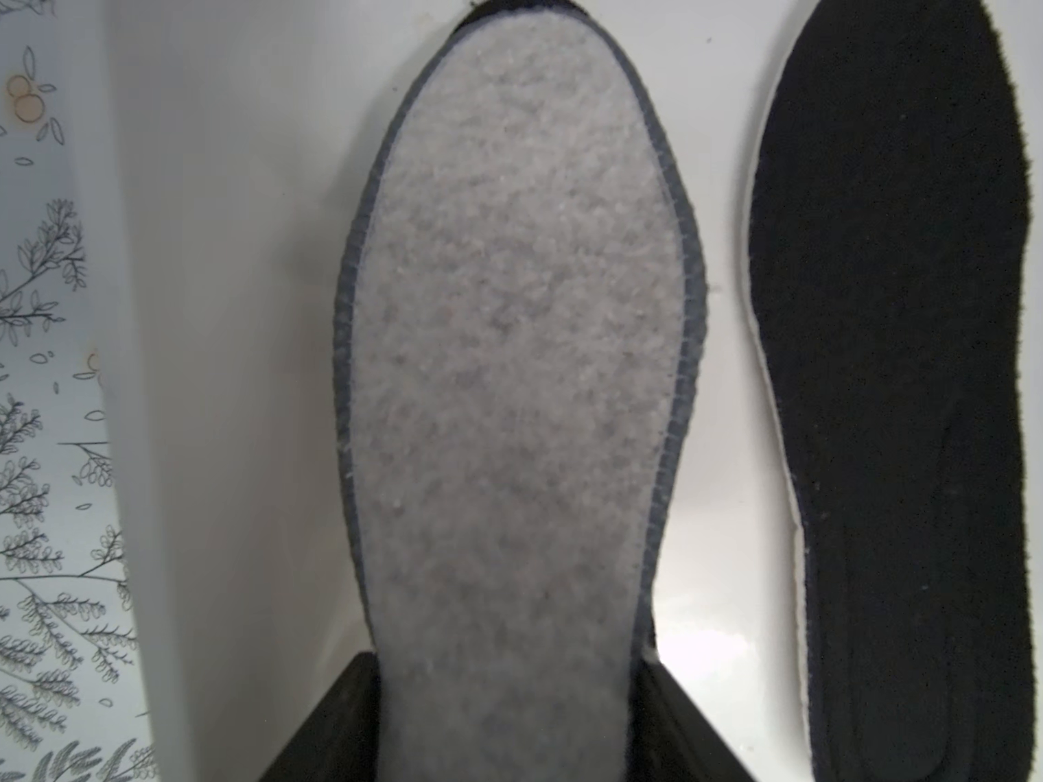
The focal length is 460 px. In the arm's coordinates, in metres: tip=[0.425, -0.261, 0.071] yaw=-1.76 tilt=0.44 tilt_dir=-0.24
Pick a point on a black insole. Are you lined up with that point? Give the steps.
Black insole: pixel (891, 198)
Where the gripper would land: (494, 586)
Gap right in the image: about 0.105 m
Gap up in the image: about 0.102 m
Image right, in the arm's axes = (cos(yaw), sin(yaw)) = (cos(-1.76), sin(-1.76)) = (-0.188, -0.982)
Image up, in the arm's axes = (-sin(yaw), cos(yaw)) = (0.982, -0.188)
Move = gap right * image right + gap up * image up = 0.105 * (-0.188, -0.982) + 0.102 * (0.982, -0.188) = (0.080, -0.122) m
New position = tip + move = (0.425, -0.261) + (0.080, -0.122) = (0.505, -0.383) m
Length of the move = sqrt(0.080^2 + (-0.122)^2) = 0.146 m
Lined up (within 0.02 m)? 0.146 >= 0.02, so no
